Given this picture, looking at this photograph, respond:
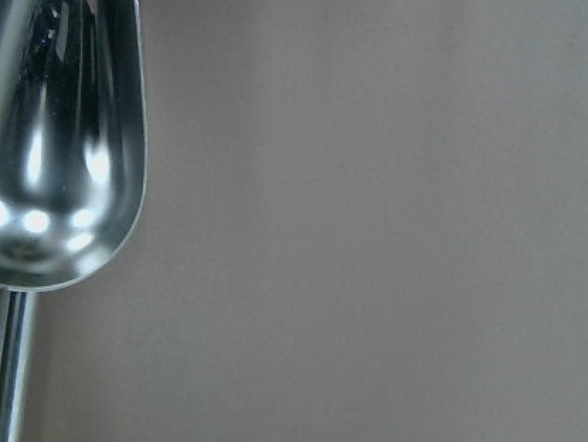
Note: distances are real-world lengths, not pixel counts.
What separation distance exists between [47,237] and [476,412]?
267mm

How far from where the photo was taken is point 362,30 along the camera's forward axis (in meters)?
0.32

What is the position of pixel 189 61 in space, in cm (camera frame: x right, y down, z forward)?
(-5.1, -7.8, 31.2)

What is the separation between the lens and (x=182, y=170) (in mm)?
327

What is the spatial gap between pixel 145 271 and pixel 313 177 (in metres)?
0.10

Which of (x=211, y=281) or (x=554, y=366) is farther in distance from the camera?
(x=554, y=366)

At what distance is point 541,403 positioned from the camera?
0.41m

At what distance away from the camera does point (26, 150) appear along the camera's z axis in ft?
0.92

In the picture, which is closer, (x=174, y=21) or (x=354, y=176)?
(x=174, y=21)

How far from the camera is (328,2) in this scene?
317 mm

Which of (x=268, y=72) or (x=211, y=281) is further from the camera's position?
(x=211, y=281)

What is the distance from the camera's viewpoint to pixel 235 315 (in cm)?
35.5

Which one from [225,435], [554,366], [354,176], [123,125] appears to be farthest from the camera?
[554,366]

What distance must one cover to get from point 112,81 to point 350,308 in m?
0.18

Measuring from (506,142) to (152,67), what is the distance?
0.625ft

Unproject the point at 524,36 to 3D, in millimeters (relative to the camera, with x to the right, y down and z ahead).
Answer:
(119, -96, 342)

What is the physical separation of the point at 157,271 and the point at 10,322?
0.08 m

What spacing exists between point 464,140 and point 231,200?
12.7 centimetres

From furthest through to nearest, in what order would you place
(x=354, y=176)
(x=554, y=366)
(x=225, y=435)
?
(x=554, y=366) → (x=225, y=435) → (x=354, y=176)

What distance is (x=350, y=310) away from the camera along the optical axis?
0.37 metres

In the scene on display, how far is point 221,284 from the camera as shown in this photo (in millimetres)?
348

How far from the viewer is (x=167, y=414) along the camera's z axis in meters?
0.36

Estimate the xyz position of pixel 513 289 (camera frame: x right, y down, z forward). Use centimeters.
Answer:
(12.3, 3.8, 38.4)
